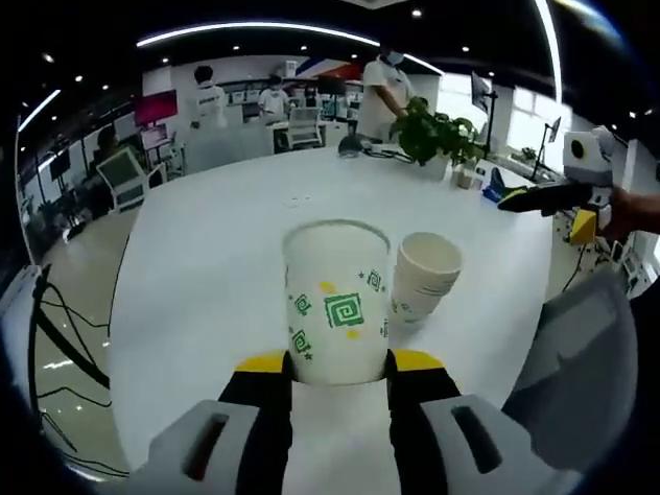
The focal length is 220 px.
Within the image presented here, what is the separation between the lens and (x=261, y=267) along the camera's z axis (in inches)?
14.35

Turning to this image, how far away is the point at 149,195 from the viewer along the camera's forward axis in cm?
69.1

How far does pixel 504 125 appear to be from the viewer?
3070 millimetres

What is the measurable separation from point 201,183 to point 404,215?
0.748 meters

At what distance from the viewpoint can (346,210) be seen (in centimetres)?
54.0

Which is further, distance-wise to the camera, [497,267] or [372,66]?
[372,66]

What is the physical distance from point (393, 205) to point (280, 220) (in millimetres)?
301

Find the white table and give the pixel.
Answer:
(226, 259)

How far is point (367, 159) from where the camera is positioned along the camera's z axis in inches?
39.66

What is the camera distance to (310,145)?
115.09 inches

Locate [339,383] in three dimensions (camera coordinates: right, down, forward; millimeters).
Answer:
(4, 63, 88)

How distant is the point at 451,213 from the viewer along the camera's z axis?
56.0cm

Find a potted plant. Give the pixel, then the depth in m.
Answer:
(431, 132), 0.669 m

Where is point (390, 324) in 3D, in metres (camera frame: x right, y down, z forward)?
(0.081, 0.103, 0.279)

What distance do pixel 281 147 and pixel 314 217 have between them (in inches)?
109.32

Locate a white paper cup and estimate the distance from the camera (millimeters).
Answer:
(335,301), 102 millimeters

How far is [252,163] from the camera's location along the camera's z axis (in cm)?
92.7

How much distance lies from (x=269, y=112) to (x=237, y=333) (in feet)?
13.531

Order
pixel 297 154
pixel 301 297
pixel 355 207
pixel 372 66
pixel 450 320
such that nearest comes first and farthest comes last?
1. pixel 301 297
2. pixel 450 320
3. pixel 355 207
4. pixel 297 154
5. pixel 372 66

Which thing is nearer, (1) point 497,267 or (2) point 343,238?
(2) point 343,238
